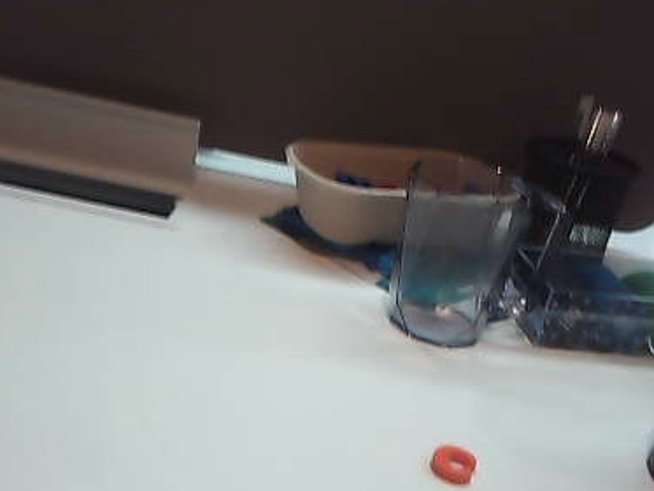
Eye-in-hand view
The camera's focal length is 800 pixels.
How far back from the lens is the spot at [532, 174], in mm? 645 mm
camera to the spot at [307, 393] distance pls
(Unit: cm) 43.3 cm
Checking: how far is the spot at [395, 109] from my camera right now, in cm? 70.0 cm
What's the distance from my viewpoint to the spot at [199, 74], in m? 0.707 m
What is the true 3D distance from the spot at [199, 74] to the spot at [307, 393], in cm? 37.0 cm
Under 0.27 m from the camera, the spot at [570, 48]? nope
